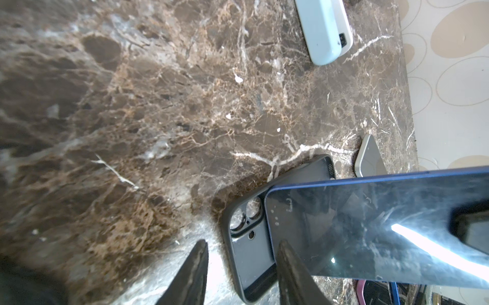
Relative to where the hand is now, is the blue-edged phone seen at (370, 228) left or right?
=> Right
How much should the hand move in the plane normal to the approach direction to point right at the dark phone case seen at (250, 254) in mm?
=> Right by 8 mm, then down by 39 mm
What's the camera's distance to the dark phone case seen at (250, 254) in mm?
=> Around 133 mm
how far do the fingers have to go forward to get to the blue-edged phone seen at (370, 228)
(in mm)
=> Around 18 mm
